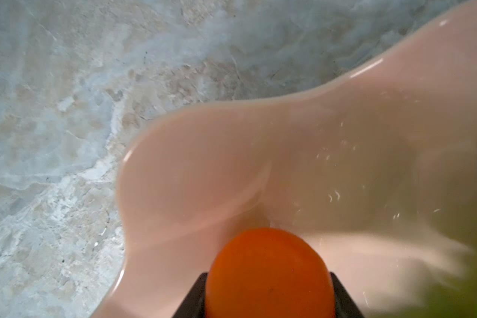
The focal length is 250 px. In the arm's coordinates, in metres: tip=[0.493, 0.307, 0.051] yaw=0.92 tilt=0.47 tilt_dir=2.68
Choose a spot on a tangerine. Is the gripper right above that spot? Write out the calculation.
Tangerine: pixel (269, 303)
Where the gripper would land: (262, 286)
Offset right in the image ≈ 0.004 m
Offset up in the image ≈ 0.008 m (measured parallel to the ground, though from here the point appears below the landing spot)
Image right, in the arm's axes = (cos(yaw), sin(yaw)) = (cos(0.92), sin(0.92)) = (0.606, 0.796)
Image up, in the arm's axes = (-sin(yaw), cos(yaw)) = (-0.796, 0.606)
Move = offset right * image right + offset up * image up = 0.004 * (0.606, 0.796) + 0.008 * (-0.796, 0.606) = (-0.004, 0.008) m
Target = tip + move = (0.493, 0.307) + (-0.004, 0.008) = (0.489, 0.315) m
Length of the move = sqrt((-0.004)^2 + 0.008^2) = 0.009 m
Lined up (within 0.02 m)? 0.009 < 0.02, so yes
